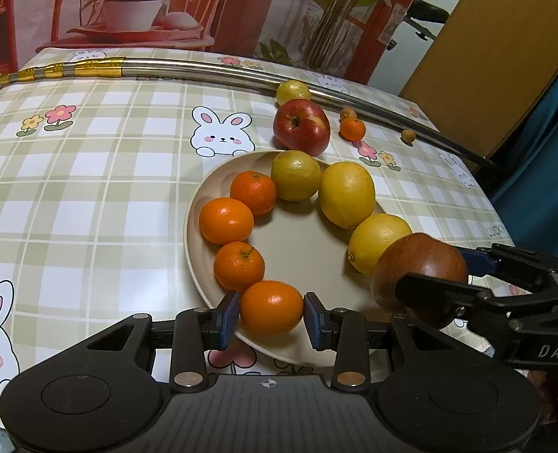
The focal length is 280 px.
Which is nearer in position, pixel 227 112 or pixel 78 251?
pixel 78 251

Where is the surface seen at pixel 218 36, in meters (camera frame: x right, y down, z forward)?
(-0.140, -0.454, 0.537)

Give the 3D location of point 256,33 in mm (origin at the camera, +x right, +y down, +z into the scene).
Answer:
(-50, -471, 557)

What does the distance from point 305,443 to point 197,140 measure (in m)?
0.274

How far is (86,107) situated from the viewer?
0.244 metres

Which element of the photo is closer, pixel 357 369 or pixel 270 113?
pixel 357 369

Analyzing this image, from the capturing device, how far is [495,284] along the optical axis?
1.029ft

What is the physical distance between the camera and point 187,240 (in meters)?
0.172

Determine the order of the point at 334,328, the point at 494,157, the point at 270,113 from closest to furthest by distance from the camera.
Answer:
the point at 334,328
the point at 270,113
the point at 494,157

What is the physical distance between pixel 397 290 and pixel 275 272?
92 millimetres

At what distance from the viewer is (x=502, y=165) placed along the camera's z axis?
1.860 feet

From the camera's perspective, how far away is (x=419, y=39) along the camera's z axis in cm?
76.4

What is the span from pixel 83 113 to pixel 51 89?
0.329 ft

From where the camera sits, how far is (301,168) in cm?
22.1

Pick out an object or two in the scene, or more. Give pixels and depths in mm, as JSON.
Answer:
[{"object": "yellow-green fruit", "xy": [292, 92], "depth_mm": 330}, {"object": "metal rod", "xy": [201, 71], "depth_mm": 322}, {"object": "checked table", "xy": [90, 189], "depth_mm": 193}, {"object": "big lemon", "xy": [347, 194], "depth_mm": 220}, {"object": "small greenish lemon", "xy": [295, 175], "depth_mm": 220}, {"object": "tiny orange", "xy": [352, 129], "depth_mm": 344}]

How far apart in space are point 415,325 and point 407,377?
3.1cm

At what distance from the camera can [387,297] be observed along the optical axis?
6.08 inches

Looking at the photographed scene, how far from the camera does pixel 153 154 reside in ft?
0.774
